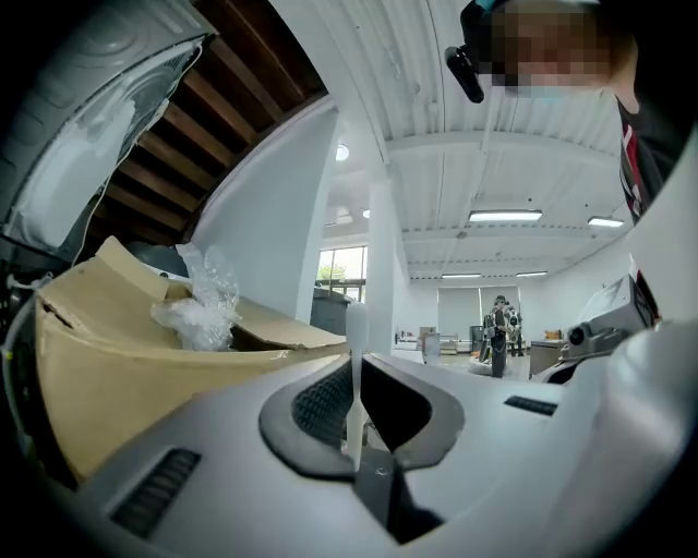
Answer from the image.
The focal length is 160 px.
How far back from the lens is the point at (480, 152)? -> 1.12 m
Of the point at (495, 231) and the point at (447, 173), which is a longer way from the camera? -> the point at (495, 231)
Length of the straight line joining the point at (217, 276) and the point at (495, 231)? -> 3.84 m
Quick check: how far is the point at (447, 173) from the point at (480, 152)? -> 0.61 m
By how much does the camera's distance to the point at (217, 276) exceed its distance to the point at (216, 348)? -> 0.04 m
